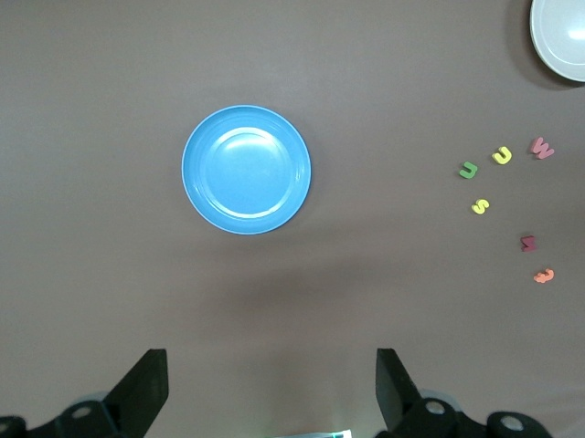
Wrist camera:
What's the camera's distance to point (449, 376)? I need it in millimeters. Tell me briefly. Looks like 648 mm.
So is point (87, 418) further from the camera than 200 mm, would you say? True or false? False
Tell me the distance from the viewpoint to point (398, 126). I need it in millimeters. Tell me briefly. Estimated at 556 mm.
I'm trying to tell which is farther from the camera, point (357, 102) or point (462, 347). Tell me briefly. Point (462, 347) is farther.
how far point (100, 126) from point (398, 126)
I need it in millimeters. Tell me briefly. They're about 467 mm apart.
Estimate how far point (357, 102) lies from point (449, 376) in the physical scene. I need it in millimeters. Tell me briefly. Best guess: 516 mm.
